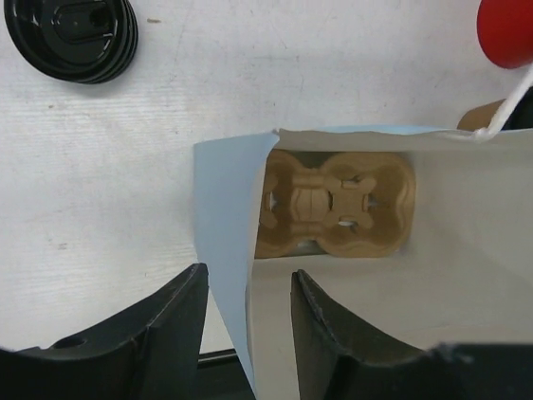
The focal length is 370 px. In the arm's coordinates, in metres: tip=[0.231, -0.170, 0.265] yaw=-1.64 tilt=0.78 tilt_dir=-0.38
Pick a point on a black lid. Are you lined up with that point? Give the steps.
Black lid: pixel (82, 42)
Going straight down, the gripper lands at: (189, 212)
Error right in the image ≈ -0.086 m
Error up in the image ≈ 0.144 m
Image right, in the arm's axes = (cos(yaw), sin(yaw)) = (cos(-1.64), sin(-1.64)) = (-0.069, -0.998)
Image up, in the arm's axes = (-sin(yaw), cos(yaw)) = (0.998, -0.069)
Move = error right * image right + error up * image up = -0.086 * (-0.069, -0.998) + 0.144 * (0.998, -0.069) = (0.150, 0.076) m
Target = tip + move = (0.231, -0.170) + (0.150, 0.076) = (0.381, -0.094) m
Length of the move = sqrt(0.150^2 + 0.076^2) = 0.168 m
Lined up (within 0.02 m)? 0.168 >= 0.02, so no
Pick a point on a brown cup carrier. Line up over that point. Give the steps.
Brown cup carrier: pixel (350, 204)
Going straight down, the gripper lands at: (189, 212)
Error right in the image ≈ 0.155 m
Error up in the image ≈ 0.011 m
Image right, in the arm's axes = (cos(yaw), sin(yaw)) = (cos(-1.64), sin(-1.64)) = (-0.069, -0.998)
Image up, in the arm's axes = (-sin(yaw), cos(yaw)) = (0.998, -0.069)
Move = error right * image right + error up * image up = 0.155 * (-0.069, -0.998) + 0.011 * (0.998, -0.069) = (0.000, -0.155) m
Target = tip + move = (0.231, -0.170) + (0.000, -0.155) = (0.231, -0.325) m
Length of the move = sqrt(0.000^2 + (-0.155)^2) = 0.155 m
Already lined up (within 0.02 m)? 0.155 >= 0.02, so no
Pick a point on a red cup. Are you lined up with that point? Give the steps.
Red cup: pixel (516, 28)
Going straight down, the gripper lands at: (189, 212)
Error right in the image ≈ 0.348 m
Error up in the image ≈ 0.198 m
Image right, in the arm's axes = (cos(yaw), sin(yaw)) = (cos(-1.64), sin(-1.64)) = (-0.069, -0.998)
Image up, in the arm's axes = (-sin(yaw), cos(yaw)) = (0.998, -0.069)
Move = error right * image right + error up * image up = 0.348 * (-0.069, -0.998) + 0.198 * (0.998, -0.069) = (0.174, -0.361) m
Target = tip + move = (0.231, -0.170) + (0.174, -0.361) = (0.405, -0.531) m
Length of the move = sqrt(0.174^2 + (-0.361)^2) = 0.401 m
Lined up (within 0.02 m)? 0.401 >= 0.02, so no
